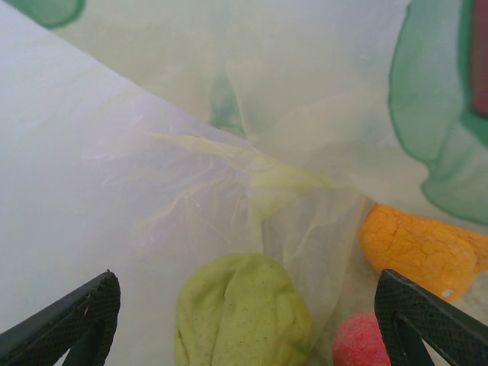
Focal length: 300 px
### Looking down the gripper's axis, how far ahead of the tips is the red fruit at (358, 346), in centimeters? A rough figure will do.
about 1 cm

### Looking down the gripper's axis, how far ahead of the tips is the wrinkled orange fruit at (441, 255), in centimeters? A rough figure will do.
about 3 cm

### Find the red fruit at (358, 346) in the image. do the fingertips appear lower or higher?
higher

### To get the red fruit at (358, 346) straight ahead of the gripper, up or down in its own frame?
down

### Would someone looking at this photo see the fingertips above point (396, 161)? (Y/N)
N

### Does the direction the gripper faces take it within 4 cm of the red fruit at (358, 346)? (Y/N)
N

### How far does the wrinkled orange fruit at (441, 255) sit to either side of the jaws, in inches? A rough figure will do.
3 in right

